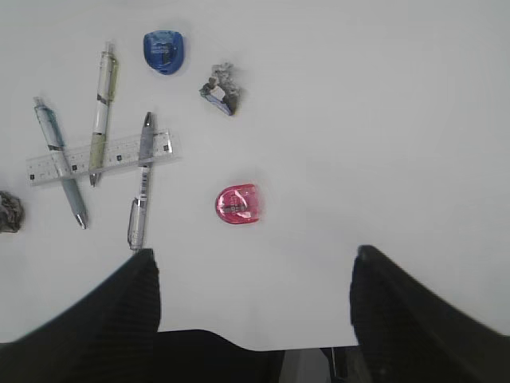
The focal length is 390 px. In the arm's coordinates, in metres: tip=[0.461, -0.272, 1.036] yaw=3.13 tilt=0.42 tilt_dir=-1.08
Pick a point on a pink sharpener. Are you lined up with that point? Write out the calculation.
Pink sharpener: pixel (237, 203)
Going straight down, the gripper lands at: (303, 187)
Error right in the image ~ -0.061 m
Error up in the image ~ -0.015 m
Image right, in the arm's axes = (cos(yaw), sin(yaw)) = (cos(3.13), sin(3.13)) = (-1.000, 0.012)
Image up, in the arm's axes = (-sin(yaw), cos(yaw)) = (-0.012, -1.000)
Move = error right * image right + error up * image up = -0.061 * (-1.000, 0.012) + (-0.015) * (-0.012, -1.000) = (0.061, 0.014) m
Target = tip + move = (0.461, -0.272) + (0.061, 0.014) = (0.522, -0.258) m
Length of the move = sqrt(0.061**2 + 0.014**2) = 0.063 m
Lined up (within 0.02 m)? 0.063 >= 0.02, so no
